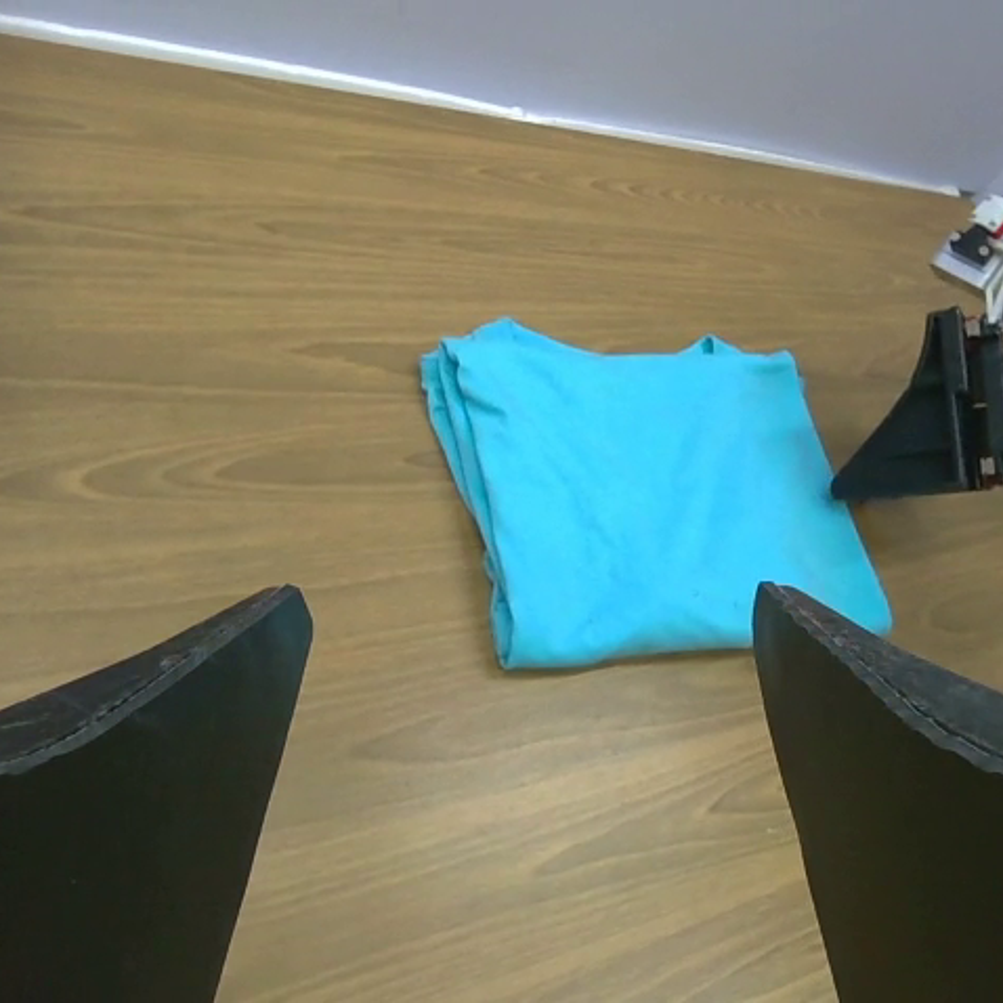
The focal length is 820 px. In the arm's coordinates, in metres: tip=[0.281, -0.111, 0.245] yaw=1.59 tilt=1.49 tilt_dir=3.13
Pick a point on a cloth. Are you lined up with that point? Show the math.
Cloth: at (636, 489)
Where the gripper would land if it went straight down: (336, 858)
Error right in the image ≈ 0.138 m
Error up in the image ≈ 0.207 m
Image right, in the arm's axes = (cos(yaw), sin(yaw)) = (cos(1.59), sin(1.59)) = (-0.019, 1.000)
Image up, in the arm's axes = (-sin(yaw), cos(yaw)) = (-1.000, -0.019)
Move = error right · image right + error up · image up = 0.138 · (-0.019, 1.000) + 0.207 · (-1.000, -0.019) = (-0.210, 0.134) m
New position = tip + move = (0.281, -0.111) + (-0.210, 0.134) = (0.071, 0.023) m
Distance to move = √((-0.210)² + 0.134²) = 0.249 m
Lined up (within 0.02 m)? 0.249 ≥ 0.02, so no
